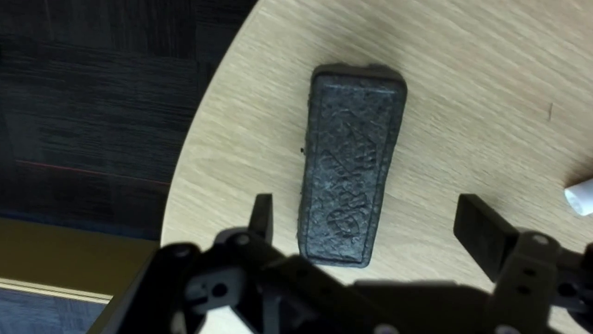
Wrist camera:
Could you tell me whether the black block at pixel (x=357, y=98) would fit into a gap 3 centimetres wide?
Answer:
Nope.
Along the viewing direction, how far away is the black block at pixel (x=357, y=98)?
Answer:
0.173 metres.
